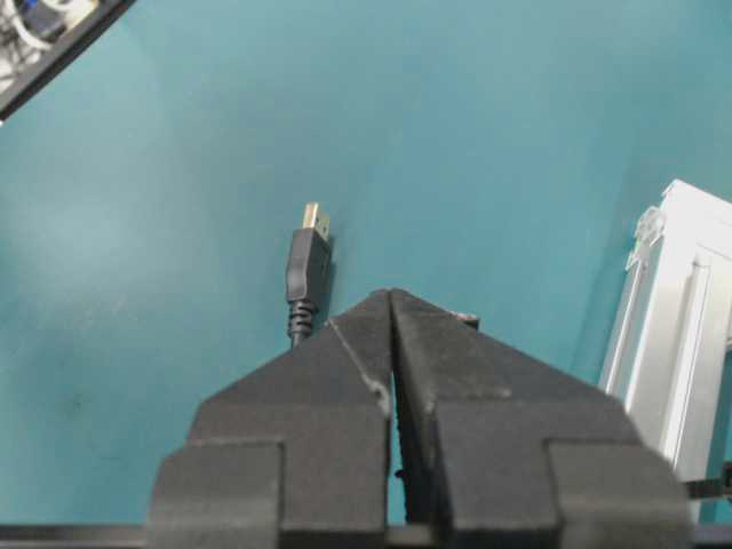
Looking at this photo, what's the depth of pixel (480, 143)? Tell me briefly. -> Close to 31.9 cm.
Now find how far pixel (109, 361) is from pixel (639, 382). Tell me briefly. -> Roughly 17.4 cm.
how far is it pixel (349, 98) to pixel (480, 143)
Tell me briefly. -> About 5.9 cm.
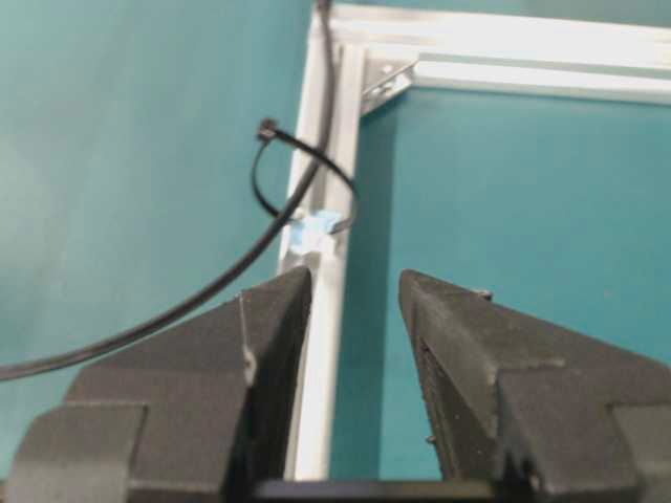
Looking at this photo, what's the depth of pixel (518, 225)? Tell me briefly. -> Close to 34.8 cm.
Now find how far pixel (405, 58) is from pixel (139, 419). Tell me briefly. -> Roughly 34.0 cm.
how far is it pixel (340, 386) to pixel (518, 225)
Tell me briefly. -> About 12.6 cm.
